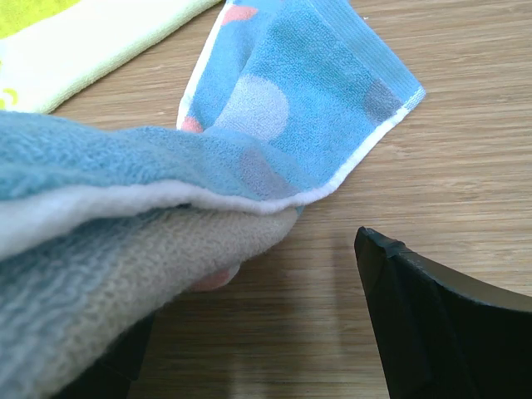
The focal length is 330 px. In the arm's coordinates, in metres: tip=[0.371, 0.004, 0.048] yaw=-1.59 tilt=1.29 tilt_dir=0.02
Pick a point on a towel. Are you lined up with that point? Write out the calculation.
Towel: at (60, 45)
Where the gripper would land if lowered straight down: (261, 238)
Error right in the image ≈ -0.168 m
Error up in the image ≈ 0.172 m
Image right, in the arm's axes = (cos(yaw), sin(yaw)) = (cos(-1.59), sin(-1.59)) = (-0.019, -1.000)
Image up, in the arm's axes = (-sin(yaw), cos(yaw)) = (1.000, -0.019)
Move = error right * image right + error up * image up = -0.168 * (-0.019, -1.000) + 0.172 * (1.000, -0.019) = (0.175, 0.165) m
Goal = tip + move = (0.371, 0.004) + (0.175, 0.165) = (0.546, 0.169) m
Distance to move = sqrt(0.175^2 + 0.165^2) = 0.241 m
Lined up (within 0.02 m)? 0.241 >= 0.02, so no
